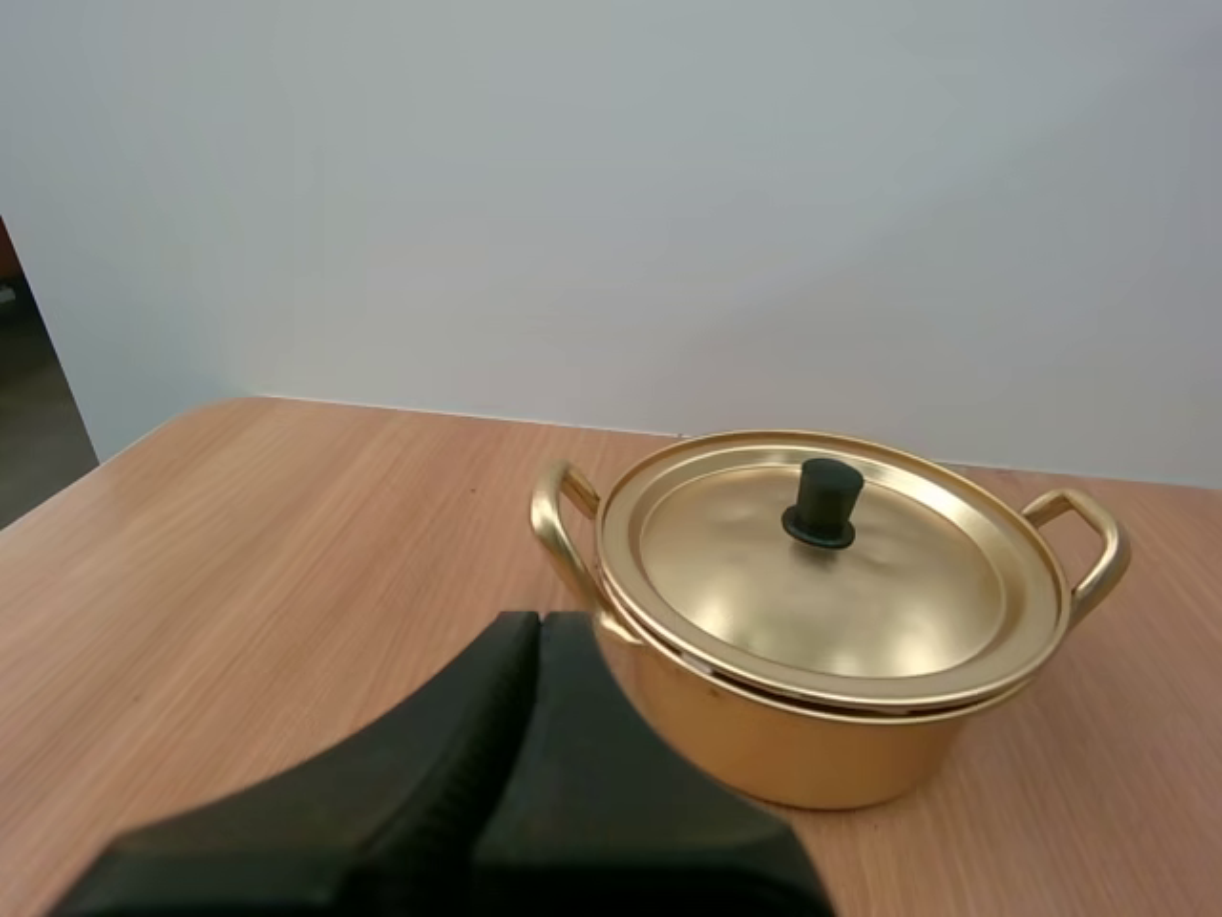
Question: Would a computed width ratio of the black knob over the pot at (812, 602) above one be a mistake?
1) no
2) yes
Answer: 2

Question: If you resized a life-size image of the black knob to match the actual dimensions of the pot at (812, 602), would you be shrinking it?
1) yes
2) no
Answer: 2

